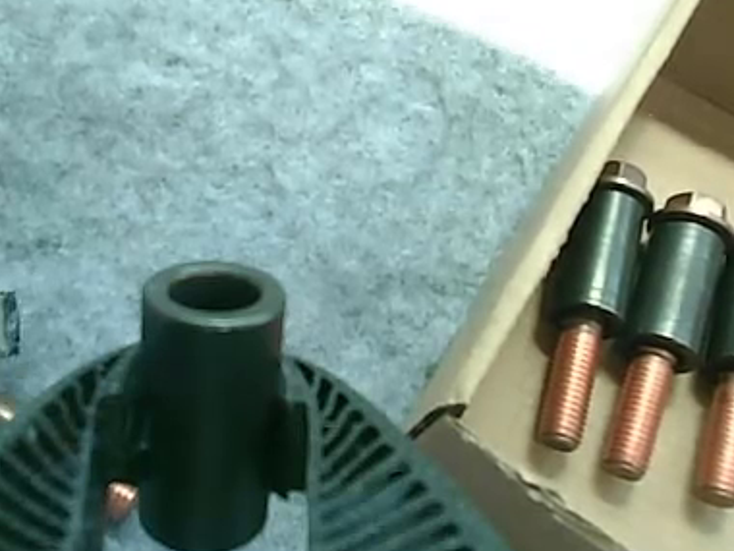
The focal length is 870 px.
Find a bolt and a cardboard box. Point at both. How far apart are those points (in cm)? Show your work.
Bolt: pixel (593, 271), depth: about 20.9 cm
Cardboard box: pixel (731, 107), depth: about 25.6 cm
Difference across the image: about 7.3 cm
Depth difference = 25.6 - 20.9 = 4.7 cm
Total distance = sqrt(difference across the image^2 + depth difference^2) = sqrt(7.3^2 + 4.7^2) = 8.7 cm
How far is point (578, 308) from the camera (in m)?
0.206
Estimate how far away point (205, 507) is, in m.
0.117
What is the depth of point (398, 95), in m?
0.249
